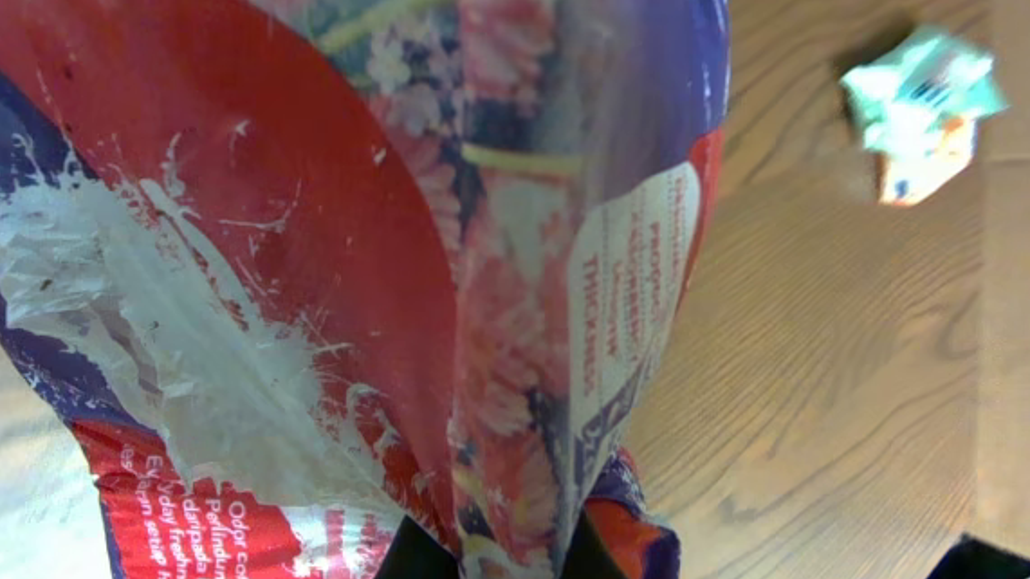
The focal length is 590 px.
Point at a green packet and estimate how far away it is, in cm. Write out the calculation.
Pixel: (926, 85)
Edge pixels: (860, 129), (987, 53)
Size in pixels = √((987 − 860)² + (129 − 53)²) = 148 px
Actual size ≈ 9.6 cm
Depth = focal length × actual size ÷ size in pixels = 590 × 9.6 ÷ 148 = 38.3 cm
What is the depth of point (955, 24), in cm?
45.9
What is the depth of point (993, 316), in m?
0.554
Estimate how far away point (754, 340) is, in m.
0.354
